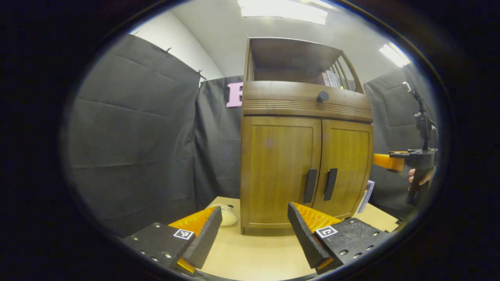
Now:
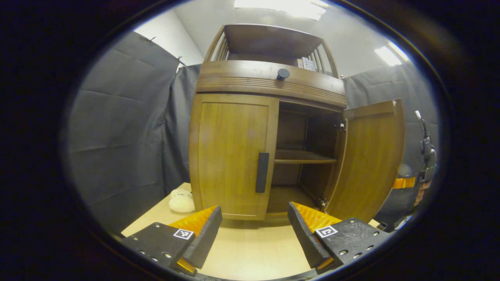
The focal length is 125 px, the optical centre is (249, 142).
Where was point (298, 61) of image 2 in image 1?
[323, 74]
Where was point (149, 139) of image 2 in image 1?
[179, 151]
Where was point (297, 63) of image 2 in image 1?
[323, 77]
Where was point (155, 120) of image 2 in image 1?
[184, 136]
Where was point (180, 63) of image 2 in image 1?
[201, 77]
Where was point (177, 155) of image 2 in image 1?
[210, 168]
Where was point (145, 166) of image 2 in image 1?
[176, 179]
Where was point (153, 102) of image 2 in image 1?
[181, 115]
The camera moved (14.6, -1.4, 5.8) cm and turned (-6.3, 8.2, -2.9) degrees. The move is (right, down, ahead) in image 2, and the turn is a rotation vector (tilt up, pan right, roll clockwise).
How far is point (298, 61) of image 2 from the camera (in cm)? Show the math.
In image 1: (323, 74)
Lens distortion: too large to triangulate
Estimated depth ≈ 58.1 cm
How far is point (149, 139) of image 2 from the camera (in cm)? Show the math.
In image 1: (179, 151)
Lens distortion: too large to triangulate
Estimated depth ≈ 95.2 cm
